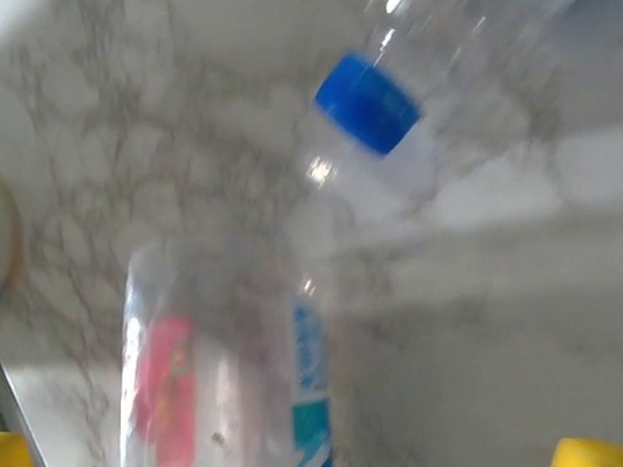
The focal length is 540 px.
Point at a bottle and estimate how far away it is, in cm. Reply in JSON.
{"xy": [443, 26], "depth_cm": 14.9}
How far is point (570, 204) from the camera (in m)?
0.161
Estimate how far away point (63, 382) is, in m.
0.213
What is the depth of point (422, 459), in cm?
16.1
